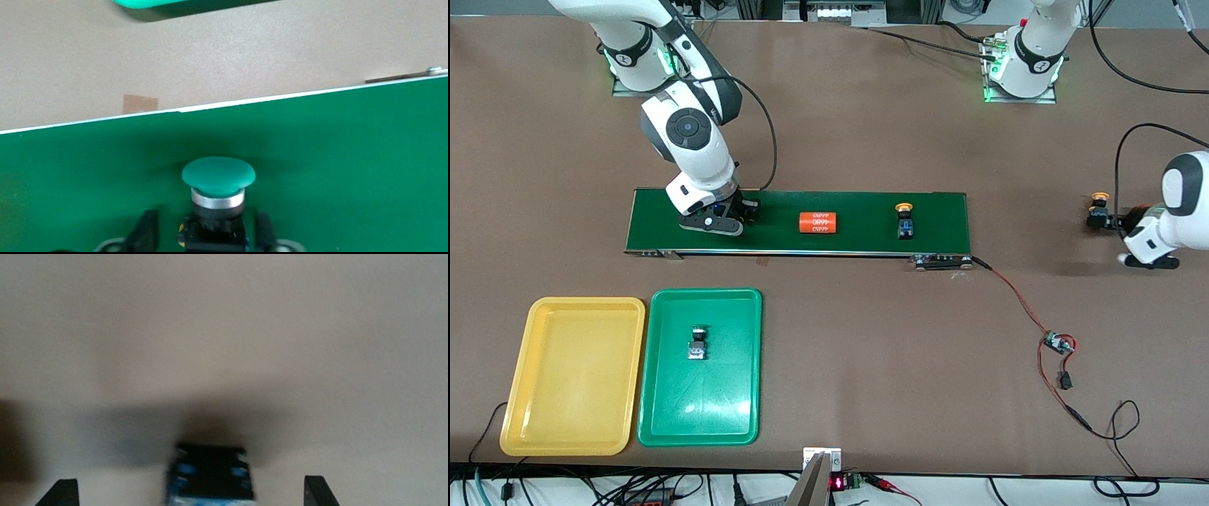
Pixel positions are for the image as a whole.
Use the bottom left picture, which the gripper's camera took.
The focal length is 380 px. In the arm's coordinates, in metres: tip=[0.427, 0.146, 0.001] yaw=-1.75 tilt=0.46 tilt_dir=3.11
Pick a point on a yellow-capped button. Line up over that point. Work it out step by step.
Yellow-capped button: at (207, 500)
Spot straight below the gripper: (193, 485)
Offset right in the picture ≈ 0.006 m
Offset up in the picture ≈ 0.011 m, after correcting for the viewing angle (in raw pixels, the point is below the landing spot)
Picture right, in the arm's axes = (cos(yaw), sin(yaw)) = (cos(-1.75), sin(-1.75)) = (-0.178, -0.984)
Picture up, in the arm's axes = (-sin(yaw), cos(yaw)) = (0.984, -0.178)
Move = offset right × picture right + offset up × picture up = 0.006 × (-0.178, -0.984) + 0.011 × (0.984, -0.178) = (0.010, -0.008) m
Target = tip + move = (0.427, 0.146) + (0.010, -0.008) = (0.437, 0.138) m
Distance to move = √(0.010² + (-0.008)²) = 0.013 m
Already lined up (within 0.02 m)? 0.013 < 0.02, so yes
